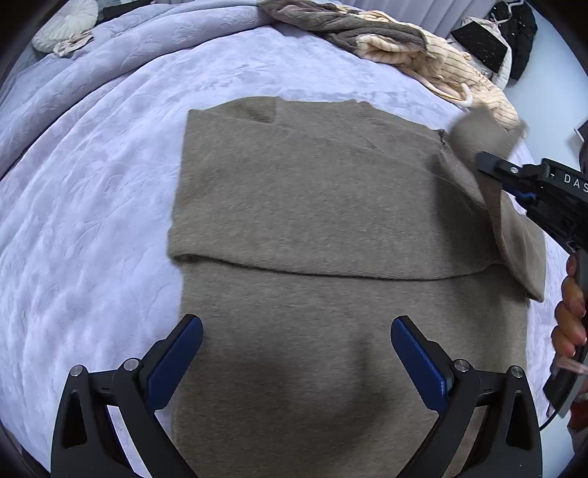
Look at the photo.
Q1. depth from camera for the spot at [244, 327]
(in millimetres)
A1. 136

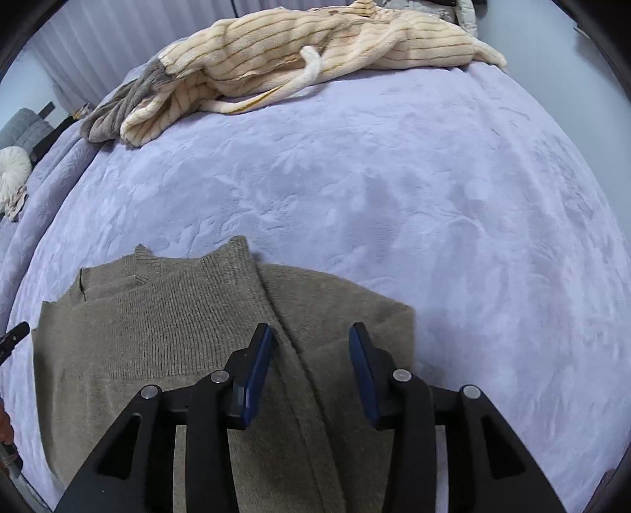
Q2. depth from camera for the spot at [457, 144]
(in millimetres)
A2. 166

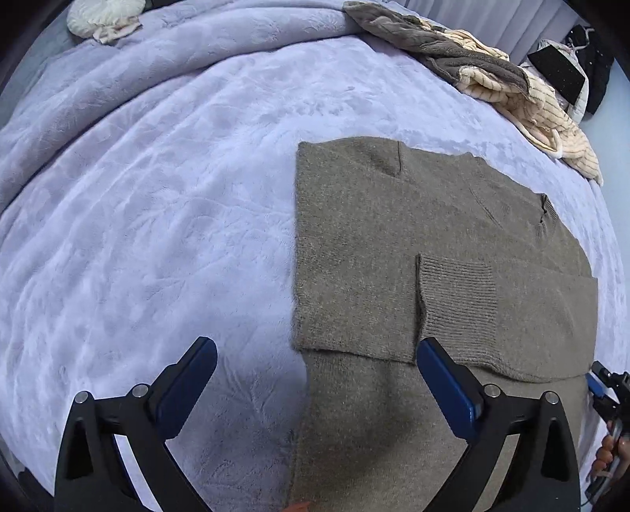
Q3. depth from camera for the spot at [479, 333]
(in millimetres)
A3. 151

